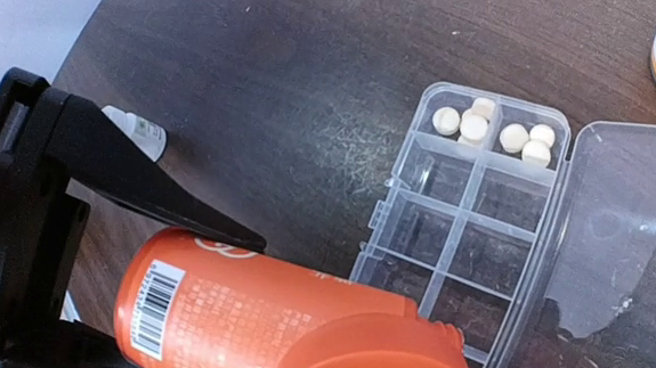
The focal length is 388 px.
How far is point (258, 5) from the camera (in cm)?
24.6
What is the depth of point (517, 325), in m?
0.14
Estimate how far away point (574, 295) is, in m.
0.14
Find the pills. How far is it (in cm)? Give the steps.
Location: (471, 121)
Endpoints: (461, 122), (486, 134)
Apparent size = sqrt((486 - 461)^2 + (134 - 122)^2) = 28 px
True size ≈ 1.2 cm
Distance = focal length * true size / apparent size = 388 * 1.2 / 28 = 16.6 cm
